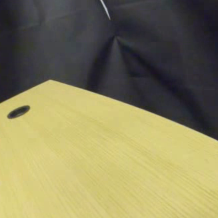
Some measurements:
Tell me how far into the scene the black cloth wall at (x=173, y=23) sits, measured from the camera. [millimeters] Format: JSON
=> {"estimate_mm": 613}
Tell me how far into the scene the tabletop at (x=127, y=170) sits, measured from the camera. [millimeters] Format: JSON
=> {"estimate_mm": 218}
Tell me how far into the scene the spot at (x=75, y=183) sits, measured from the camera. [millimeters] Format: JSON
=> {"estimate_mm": 211}
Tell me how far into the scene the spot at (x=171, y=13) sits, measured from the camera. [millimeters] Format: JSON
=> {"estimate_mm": 592}
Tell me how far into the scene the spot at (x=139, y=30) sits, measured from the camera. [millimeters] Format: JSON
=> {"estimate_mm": 734}
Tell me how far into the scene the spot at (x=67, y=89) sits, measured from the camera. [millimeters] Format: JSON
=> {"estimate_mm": 527}
